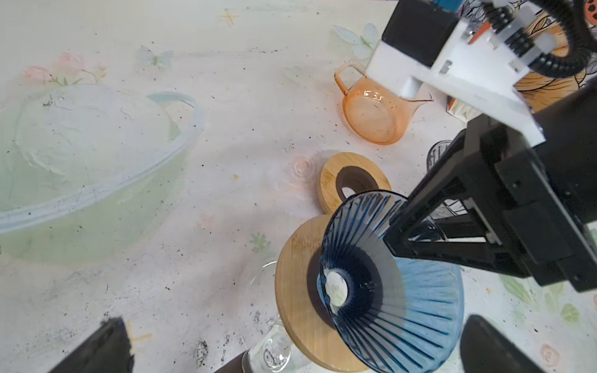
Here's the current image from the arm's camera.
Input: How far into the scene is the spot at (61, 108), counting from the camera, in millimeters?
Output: 361 millimeters
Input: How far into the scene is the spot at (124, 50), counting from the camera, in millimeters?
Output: 420 millimeters
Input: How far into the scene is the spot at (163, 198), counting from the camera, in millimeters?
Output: 358 millimeters
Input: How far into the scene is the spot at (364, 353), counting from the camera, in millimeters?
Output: 191 millimeters
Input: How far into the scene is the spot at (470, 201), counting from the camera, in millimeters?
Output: 175 millimeters
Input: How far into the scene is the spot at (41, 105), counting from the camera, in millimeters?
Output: 355 millimeters
